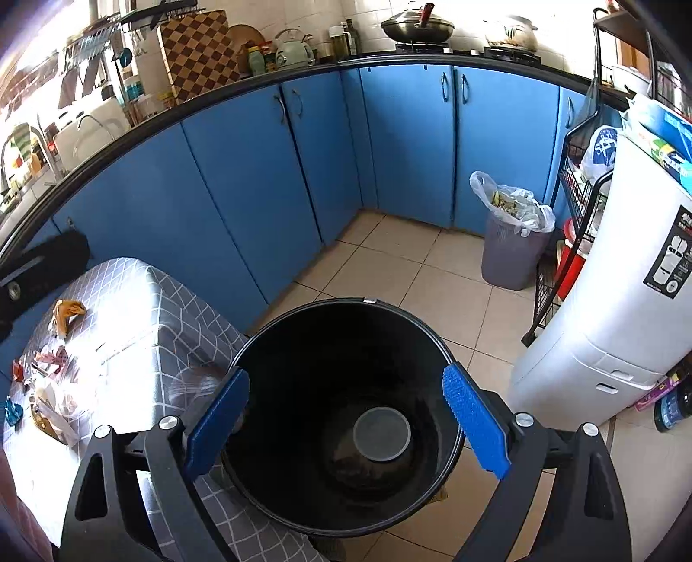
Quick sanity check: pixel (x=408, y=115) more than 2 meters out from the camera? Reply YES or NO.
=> NO
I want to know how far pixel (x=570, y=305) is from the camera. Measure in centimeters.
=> 40.8 centimeters
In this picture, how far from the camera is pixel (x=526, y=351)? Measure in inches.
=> 25.6 inches
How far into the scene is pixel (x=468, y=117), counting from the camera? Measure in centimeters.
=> 71.5 centimeters
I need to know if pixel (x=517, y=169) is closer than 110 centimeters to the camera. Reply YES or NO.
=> YES
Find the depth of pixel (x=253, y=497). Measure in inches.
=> 6.2 inches
